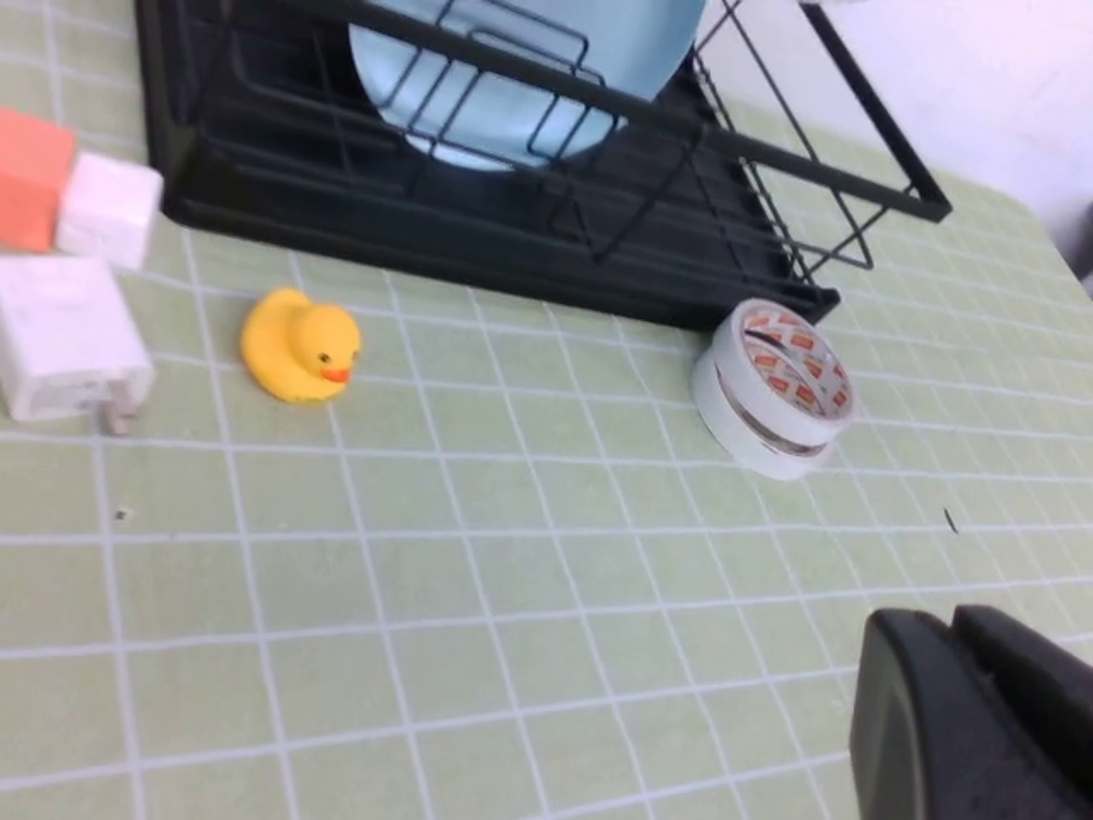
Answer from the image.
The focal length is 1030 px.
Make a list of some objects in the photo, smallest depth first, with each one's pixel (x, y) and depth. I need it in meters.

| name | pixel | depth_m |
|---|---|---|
| white block | [70, 344] | 0.359 |
| orange block | [36, 156] | 0.386 |
| white block | [108, 210] | 0.403 |
| yellow rubber duck | [298, 349] | 0.415 |
| black dish rack | [258, 120] | 0.489 |
| light blue plate | [634, 46] | 0.565 |
| white tape roll | [755, 448] | 0.571 |
| white tape roll | [777, 366] | 0.636 |

